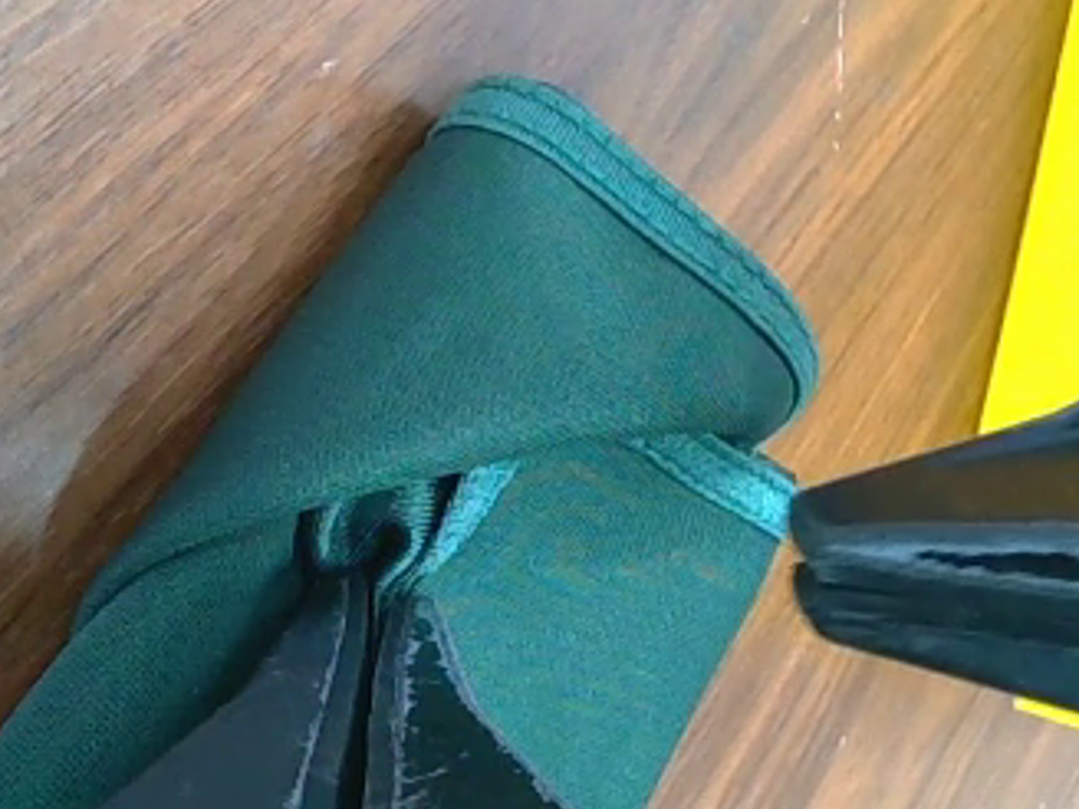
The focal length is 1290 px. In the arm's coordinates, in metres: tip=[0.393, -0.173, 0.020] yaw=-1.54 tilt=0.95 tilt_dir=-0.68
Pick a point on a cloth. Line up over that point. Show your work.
Cloth: at (514, 402)
Spot straight below the gripper: (318, 594)
Offset right in the picture ≈ 0.005 m
Offset up in the picture ≈ 0.027 m
Picture right, in the arm's axes = (cos(yaw), sin(yaw)) = (cos(-1.54), sin(-1.54)) = (0.031, -1.000)
Picture up, in the arm's axes = (-sin(yaw), cos(yaw)) = (1.000, 0.031)
Move = offset right × picture right + offset up × picture up = 0.005 × (0.031, -1.000) + 0.027 × (1.000, 0.031) = (0.027, -0.004) m
Goal = tip + move = (0.393, -0.173) + (0.027, -0.004) = (0.420, -0.177) m
Distance to move = √(0.027² + (-0.004)²) = 0.027 m
Lined up before moving (within 0.02 m)? 0.027 ≥ 0.02, so no
